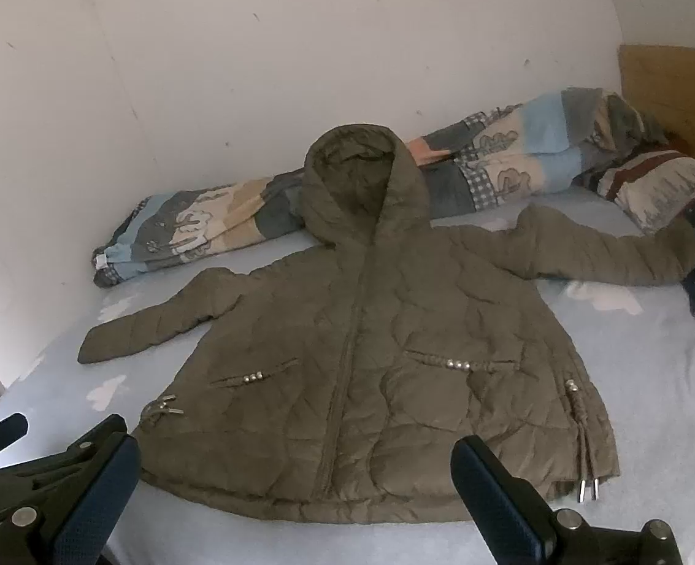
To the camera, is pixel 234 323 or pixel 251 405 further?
pixel 234 323

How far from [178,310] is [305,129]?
890mm

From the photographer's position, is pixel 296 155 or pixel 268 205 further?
pixel 296 155

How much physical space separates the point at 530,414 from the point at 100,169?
1471 mm

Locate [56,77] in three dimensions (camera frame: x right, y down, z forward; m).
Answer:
(-0.992, -0.792, 0.901)

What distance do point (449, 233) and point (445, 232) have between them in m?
0.017

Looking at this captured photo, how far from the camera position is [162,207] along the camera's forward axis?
121.0 centimetres

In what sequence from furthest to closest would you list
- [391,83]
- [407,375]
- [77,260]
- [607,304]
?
[391,83] > [77,260] > [607,304] > [407,375]

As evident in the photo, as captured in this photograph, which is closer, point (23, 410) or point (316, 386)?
point (316, 386)

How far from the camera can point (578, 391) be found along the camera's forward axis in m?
0.320

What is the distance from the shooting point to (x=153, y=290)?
95.5 cm

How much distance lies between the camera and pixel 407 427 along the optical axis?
13.48 inches

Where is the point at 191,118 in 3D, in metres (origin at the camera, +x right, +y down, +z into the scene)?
(-0.600, -0.681, 1.328)

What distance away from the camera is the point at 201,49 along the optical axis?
1.167 m

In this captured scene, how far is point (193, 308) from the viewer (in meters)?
0.688

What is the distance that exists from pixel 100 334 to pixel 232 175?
91.0 centimetres

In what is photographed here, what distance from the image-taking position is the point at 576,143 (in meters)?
0.745

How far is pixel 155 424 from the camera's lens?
41.6 centimetres

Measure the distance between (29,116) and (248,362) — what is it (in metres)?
1.150

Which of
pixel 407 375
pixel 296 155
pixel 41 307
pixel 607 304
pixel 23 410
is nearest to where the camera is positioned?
pixel 407 375

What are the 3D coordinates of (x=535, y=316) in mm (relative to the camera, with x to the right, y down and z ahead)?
(242, 37, 438)

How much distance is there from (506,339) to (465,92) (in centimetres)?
107.3

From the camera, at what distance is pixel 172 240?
3.430ft
